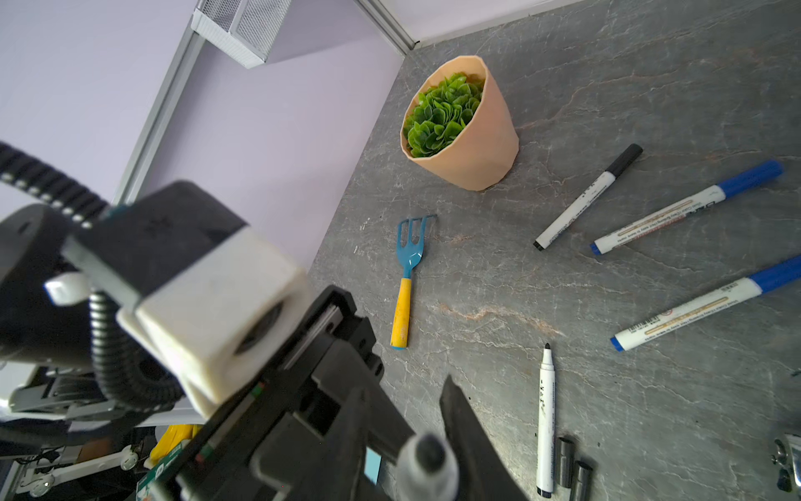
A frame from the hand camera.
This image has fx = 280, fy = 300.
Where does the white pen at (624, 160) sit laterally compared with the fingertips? 9.1 inches to the right, more or less.
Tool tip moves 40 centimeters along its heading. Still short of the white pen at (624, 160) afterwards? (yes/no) No.
